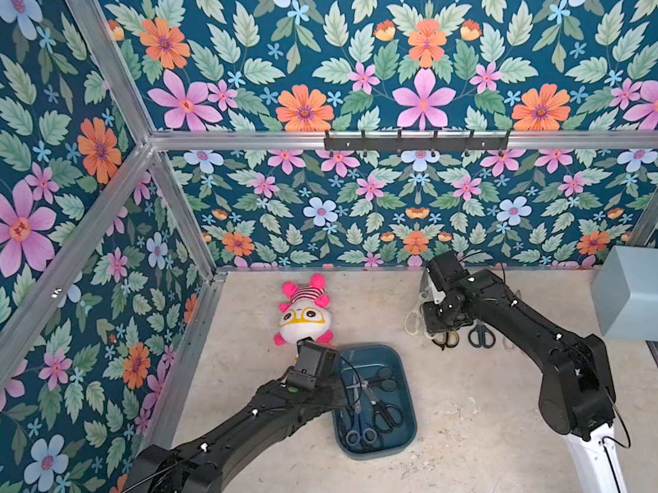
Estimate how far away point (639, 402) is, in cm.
97.2
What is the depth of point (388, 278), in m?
1.216
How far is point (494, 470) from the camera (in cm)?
87.3
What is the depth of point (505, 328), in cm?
69.1
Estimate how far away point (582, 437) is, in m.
0.611
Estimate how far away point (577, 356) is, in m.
0.630
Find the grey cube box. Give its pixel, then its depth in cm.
(638, 293), 96.7 cm
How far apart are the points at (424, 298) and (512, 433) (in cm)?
36.1
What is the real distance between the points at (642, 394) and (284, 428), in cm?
81.1
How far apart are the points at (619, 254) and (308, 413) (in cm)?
83.2
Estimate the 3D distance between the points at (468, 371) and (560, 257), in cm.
47.5
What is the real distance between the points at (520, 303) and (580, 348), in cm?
12.0
